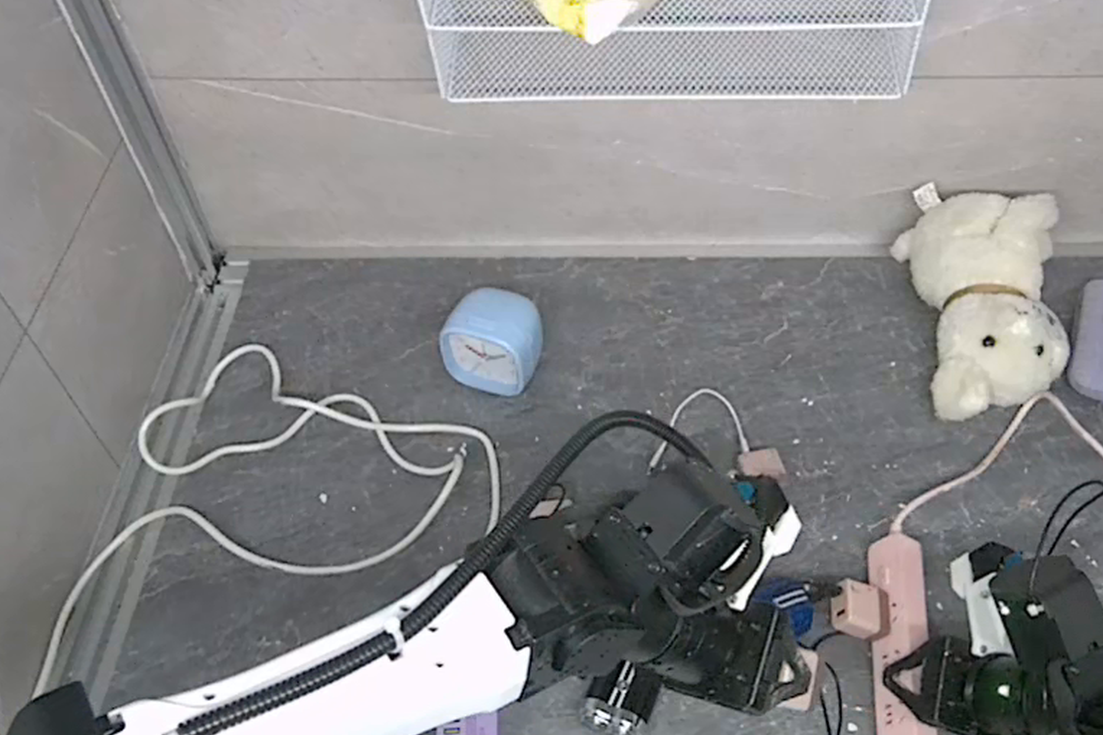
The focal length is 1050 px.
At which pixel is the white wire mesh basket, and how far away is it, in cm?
(754, 7), 90.8 cm
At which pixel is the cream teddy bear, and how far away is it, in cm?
(999, 337), 104.9 cm
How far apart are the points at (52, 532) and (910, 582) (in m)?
0.77
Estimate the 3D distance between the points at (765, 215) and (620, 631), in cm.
75.1
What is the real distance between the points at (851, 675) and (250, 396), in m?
0.67
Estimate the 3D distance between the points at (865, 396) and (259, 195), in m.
0.72
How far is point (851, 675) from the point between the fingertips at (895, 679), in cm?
4.5
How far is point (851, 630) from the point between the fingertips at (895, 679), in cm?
5.4
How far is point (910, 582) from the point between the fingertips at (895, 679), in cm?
8.5
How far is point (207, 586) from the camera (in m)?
0.97
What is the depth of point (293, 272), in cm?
122.7
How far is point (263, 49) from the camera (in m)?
1.06
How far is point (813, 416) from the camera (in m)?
1.09
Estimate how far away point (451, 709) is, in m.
0.51
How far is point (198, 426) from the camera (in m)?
1.09
